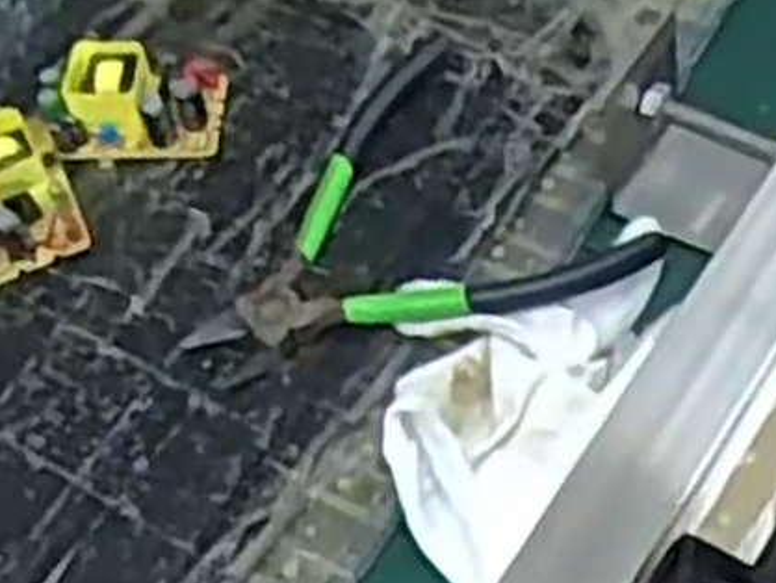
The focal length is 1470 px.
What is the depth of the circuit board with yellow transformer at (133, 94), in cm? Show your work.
Edges: (36, 101), (228, 101)
Physical size ≈ 6.8 cm
Size in pixels = 228 - 36 = 192 px
Distance = focal length × physical size / size in pixels = 1470 × 6.8 / 192 = 52.1 cm
